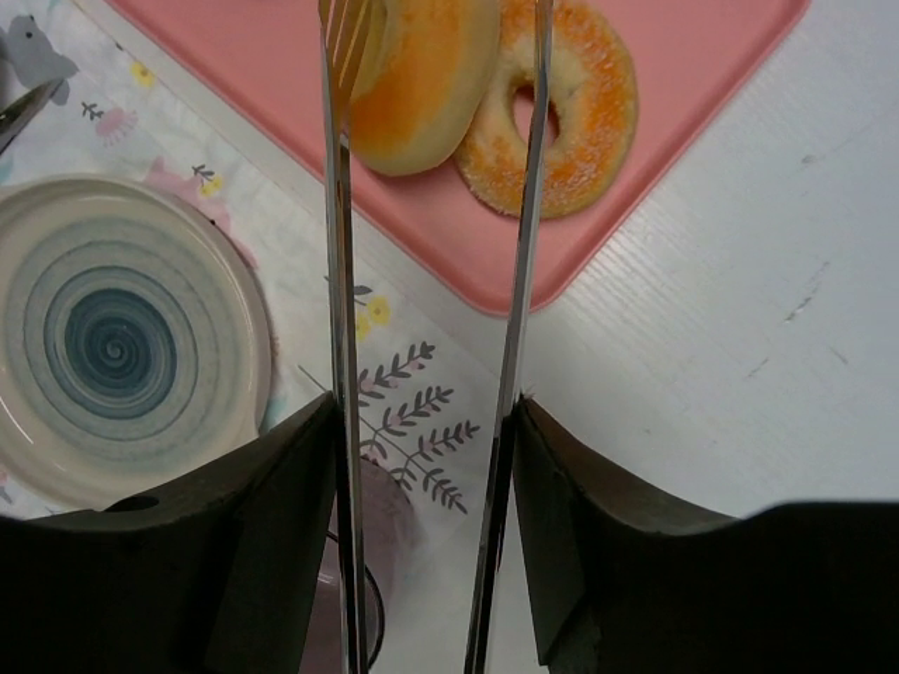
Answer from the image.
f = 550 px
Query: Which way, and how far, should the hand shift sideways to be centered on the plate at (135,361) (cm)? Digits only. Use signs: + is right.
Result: -16.9
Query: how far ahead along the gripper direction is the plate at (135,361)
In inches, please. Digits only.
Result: 4.0
